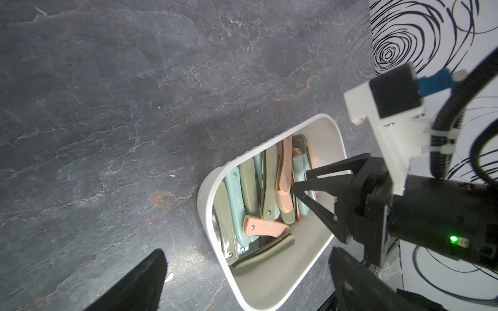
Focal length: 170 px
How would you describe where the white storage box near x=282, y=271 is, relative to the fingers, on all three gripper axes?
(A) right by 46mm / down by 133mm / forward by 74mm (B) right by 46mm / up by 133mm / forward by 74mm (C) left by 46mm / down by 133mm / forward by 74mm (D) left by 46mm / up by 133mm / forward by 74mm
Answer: (A) right by 46mm / down by 133mm / forward by 74mm
